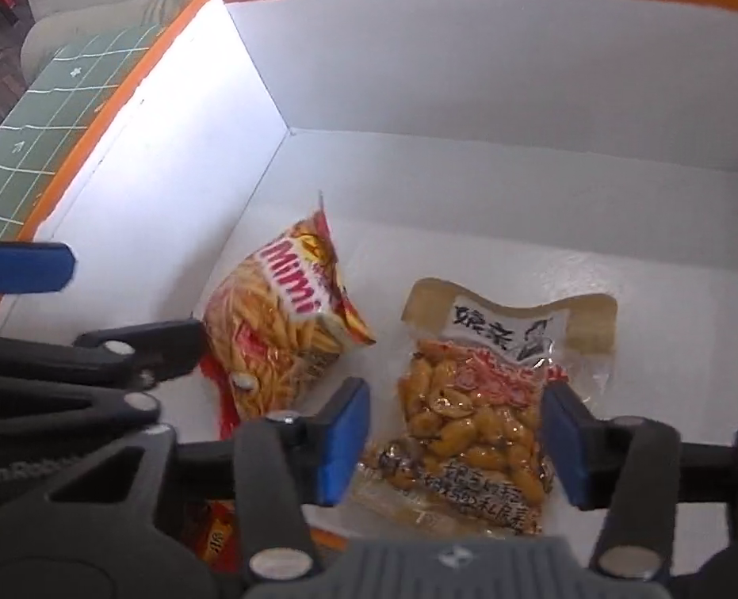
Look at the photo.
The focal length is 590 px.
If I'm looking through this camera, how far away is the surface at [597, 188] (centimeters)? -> About 26.7 cm from the camera.
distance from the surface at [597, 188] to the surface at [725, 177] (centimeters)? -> approx 6.6 cm
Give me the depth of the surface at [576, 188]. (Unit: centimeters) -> 27.0 cm or so.
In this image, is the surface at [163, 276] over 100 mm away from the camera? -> yes
